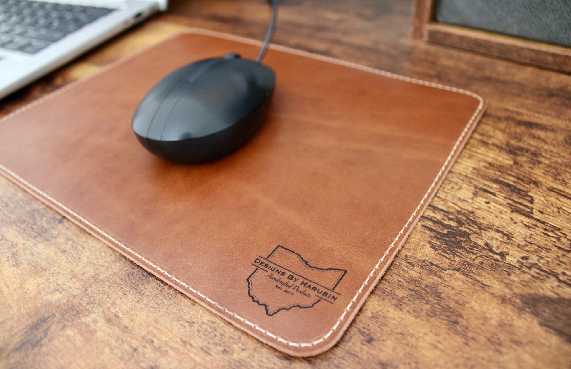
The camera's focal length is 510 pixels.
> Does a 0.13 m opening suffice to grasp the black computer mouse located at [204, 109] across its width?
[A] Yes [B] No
A
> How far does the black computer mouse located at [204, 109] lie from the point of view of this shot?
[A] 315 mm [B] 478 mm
A
